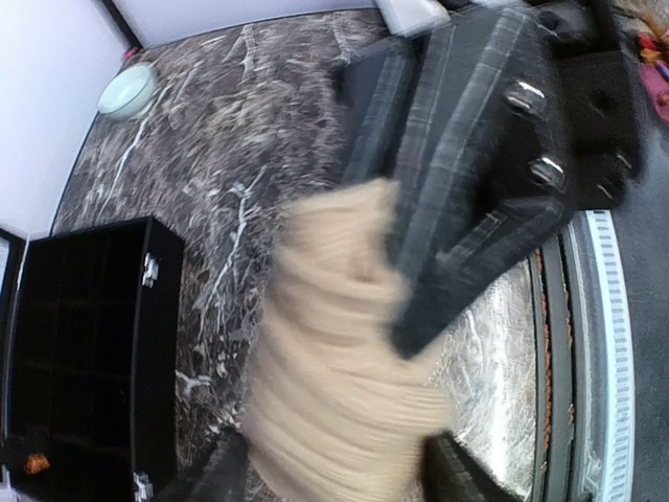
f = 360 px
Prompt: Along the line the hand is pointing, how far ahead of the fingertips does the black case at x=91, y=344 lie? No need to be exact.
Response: 212 mm.

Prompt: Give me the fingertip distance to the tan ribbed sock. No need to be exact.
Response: Around 49 mm to the tan ribbed sock.

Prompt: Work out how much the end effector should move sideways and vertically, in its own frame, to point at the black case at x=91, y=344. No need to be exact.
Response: The gripper should go 278 mm left and 153 mm down.

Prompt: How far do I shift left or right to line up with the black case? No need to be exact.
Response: For the black case: 278 mm left.

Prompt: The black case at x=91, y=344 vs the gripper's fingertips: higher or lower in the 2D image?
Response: The black case at x=91, y=344 is higher in the 2D image.

